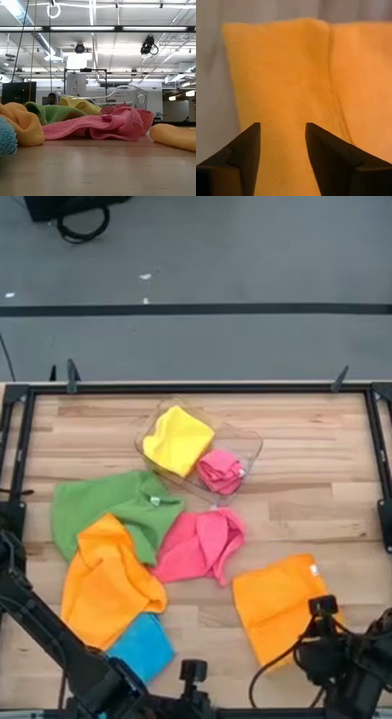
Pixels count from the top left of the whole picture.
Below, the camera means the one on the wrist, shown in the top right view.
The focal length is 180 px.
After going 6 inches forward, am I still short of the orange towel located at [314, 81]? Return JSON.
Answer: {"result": false}
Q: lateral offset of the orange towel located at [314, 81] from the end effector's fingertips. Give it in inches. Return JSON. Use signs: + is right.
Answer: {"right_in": 1.3}
